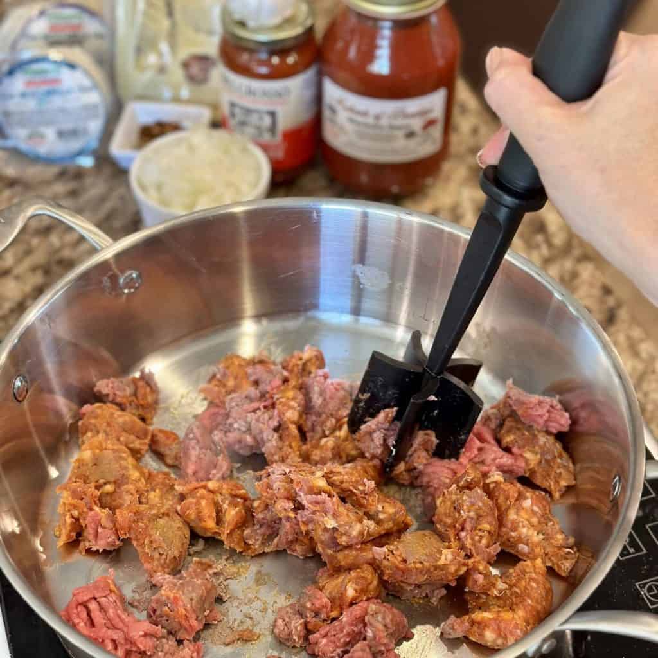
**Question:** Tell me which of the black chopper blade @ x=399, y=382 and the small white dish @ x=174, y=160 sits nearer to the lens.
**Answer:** Looks like the black chopper blade.

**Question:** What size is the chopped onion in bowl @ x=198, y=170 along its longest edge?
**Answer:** 7.9 cm end to end.

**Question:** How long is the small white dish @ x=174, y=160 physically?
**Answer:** I'd guess 9.1 cm.

